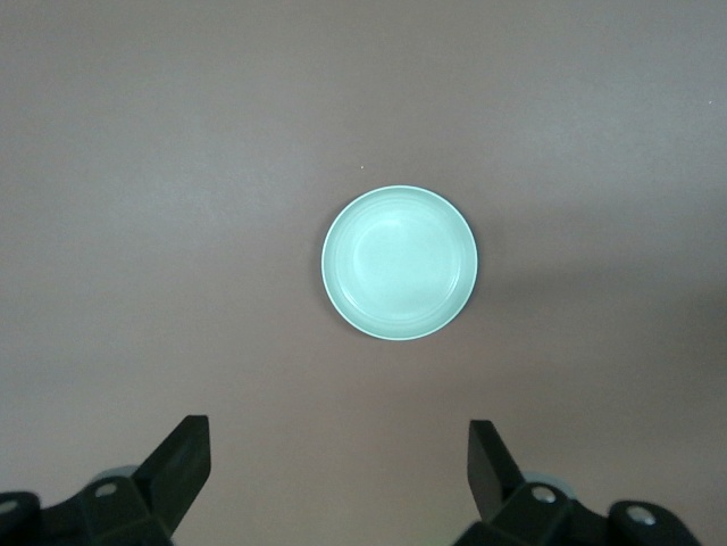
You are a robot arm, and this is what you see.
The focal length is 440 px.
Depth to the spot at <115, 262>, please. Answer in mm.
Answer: 547 mm.
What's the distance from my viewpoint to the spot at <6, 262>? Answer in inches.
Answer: 20.9 in.
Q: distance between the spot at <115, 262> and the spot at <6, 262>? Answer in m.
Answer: 0.124 m.
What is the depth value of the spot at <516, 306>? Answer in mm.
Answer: 537 mm.
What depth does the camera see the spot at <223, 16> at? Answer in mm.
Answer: 497 mm.
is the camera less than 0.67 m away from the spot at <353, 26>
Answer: Yes.
